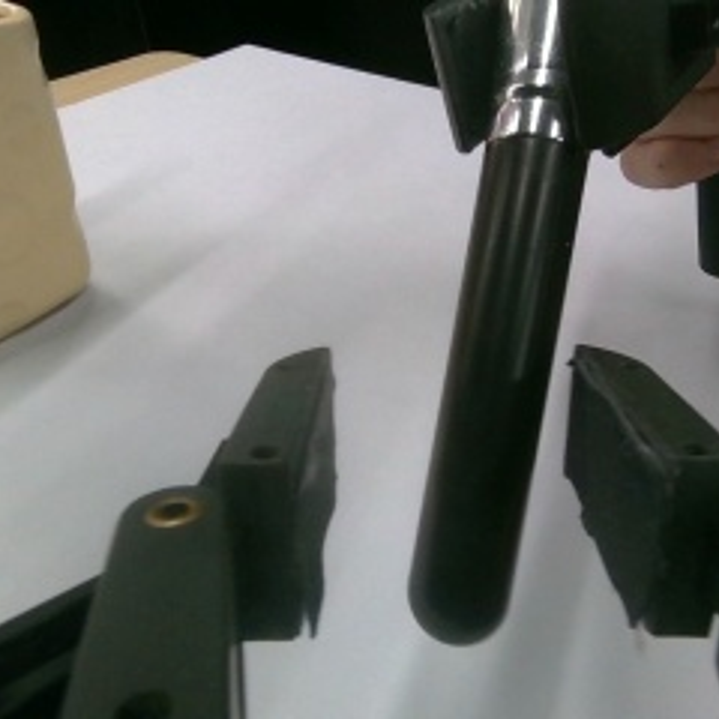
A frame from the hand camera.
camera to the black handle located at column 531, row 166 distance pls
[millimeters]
around 94 millimeters
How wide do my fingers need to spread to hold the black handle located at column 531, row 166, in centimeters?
around 1.5 centimeters
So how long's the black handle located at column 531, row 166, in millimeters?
around 78 millimeters
